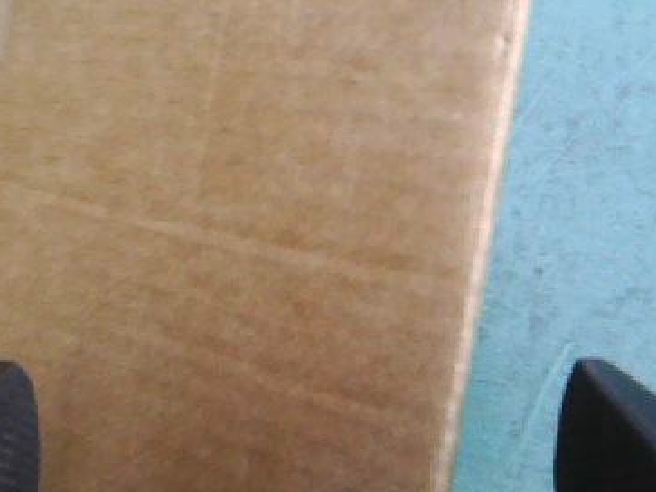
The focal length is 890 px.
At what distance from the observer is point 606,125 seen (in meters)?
0.217

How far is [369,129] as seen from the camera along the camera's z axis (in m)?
0.111

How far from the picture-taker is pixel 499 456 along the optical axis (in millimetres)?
214

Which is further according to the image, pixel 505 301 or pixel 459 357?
pixel 505 301

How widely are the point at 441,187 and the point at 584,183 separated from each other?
12.1 cm

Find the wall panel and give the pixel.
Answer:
(248,160)

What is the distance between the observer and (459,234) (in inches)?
4.11

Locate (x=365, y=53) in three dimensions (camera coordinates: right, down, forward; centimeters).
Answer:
(0.5, -2.4, 11.2)

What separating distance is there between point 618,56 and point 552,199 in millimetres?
38

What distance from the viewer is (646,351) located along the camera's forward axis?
21.6 centimetres

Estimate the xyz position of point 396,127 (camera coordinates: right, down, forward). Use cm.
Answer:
(0.8, -1.5, 10.9)

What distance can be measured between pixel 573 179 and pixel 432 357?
0.405 ft

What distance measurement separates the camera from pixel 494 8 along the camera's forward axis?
103mm

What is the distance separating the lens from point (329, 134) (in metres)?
0.114

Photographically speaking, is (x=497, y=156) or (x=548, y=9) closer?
(x=497, y=156)

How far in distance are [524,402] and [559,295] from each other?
0.086 feet

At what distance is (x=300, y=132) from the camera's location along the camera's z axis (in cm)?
11.7

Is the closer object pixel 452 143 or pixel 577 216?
pixel 452 143
